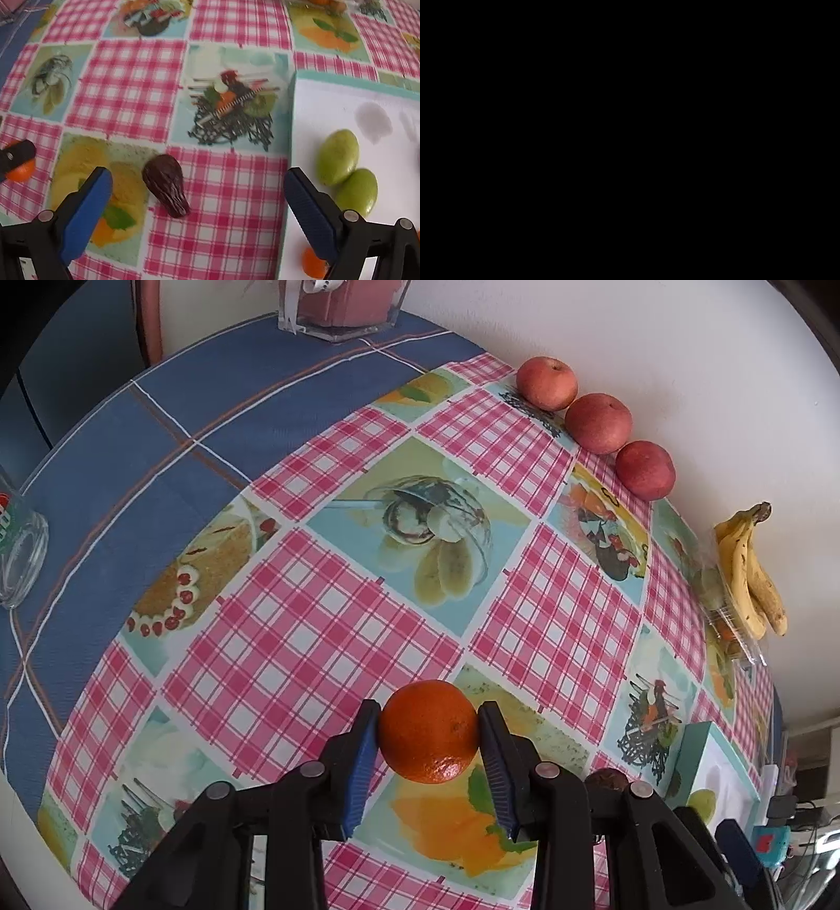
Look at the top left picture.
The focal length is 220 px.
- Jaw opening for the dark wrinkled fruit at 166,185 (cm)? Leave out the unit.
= 2.7
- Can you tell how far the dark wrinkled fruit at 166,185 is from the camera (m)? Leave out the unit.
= 0.158
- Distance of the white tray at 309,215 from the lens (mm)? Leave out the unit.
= 76
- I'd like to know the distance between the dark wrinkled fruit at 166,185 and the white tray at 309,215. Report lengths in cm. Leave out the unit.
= 10.8
